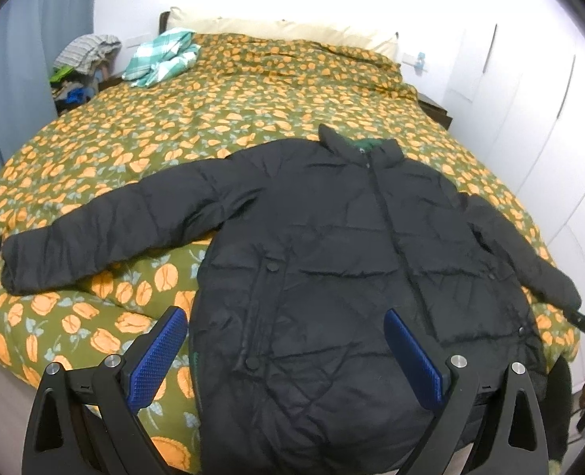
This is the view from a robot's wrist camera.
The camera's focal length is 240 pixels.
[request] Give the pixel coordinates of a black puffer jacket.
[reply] [325, 263]
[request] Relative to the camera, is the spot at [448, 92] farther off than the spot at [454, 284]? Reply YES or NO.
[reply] YES
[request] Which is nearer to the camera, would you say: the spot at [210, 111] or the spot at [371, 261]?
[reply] The spot at [371, 261]
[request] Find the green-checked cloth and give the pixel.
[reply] [162, 56]
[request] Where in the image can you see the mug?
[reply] Mug not visible
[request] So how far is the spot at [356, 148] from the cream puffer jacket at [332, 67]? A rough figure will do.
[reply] No cream puffer jacket in view
